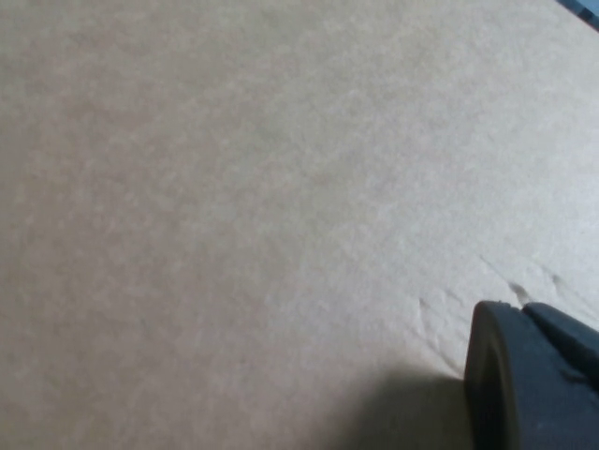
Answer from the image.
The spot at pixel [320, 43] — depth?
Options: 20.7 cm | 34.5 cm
20.7 cm
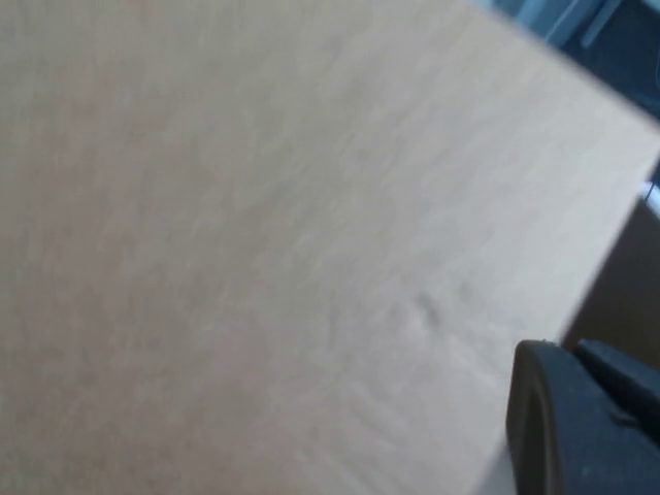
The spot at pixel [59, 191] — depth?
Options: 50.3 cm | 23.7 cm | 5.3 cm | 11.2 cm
23.7 cm
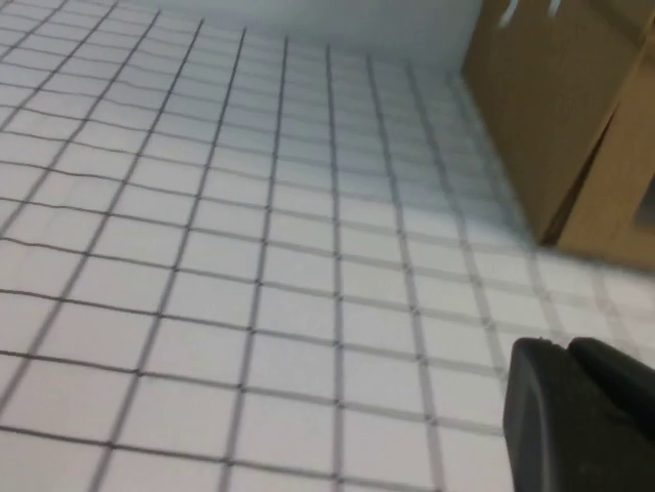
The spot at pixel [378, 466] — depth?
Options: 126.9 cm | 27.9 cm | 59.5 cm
27.9 cm
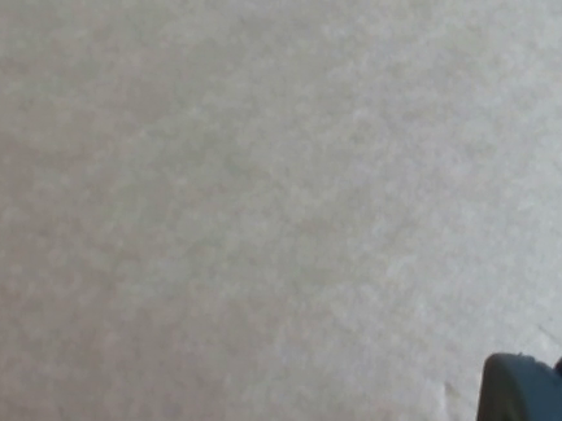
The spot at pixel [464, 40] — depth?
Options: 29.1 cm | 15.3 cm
29.1 cm
